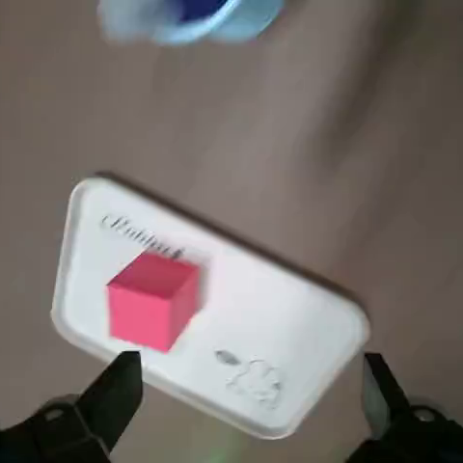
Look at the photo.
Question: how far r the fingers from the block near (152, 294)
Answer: 19.3 centimetres

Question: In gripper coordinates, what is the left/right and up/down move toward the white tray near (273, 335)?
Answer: 0.4 centimetres right, 8.0 centimetres down

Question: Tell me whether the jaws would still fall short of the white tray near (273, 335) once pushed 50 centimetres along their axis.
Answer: no

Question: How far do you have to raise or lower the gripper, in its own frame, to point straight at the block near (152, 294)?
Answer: 2.1 centimetres down

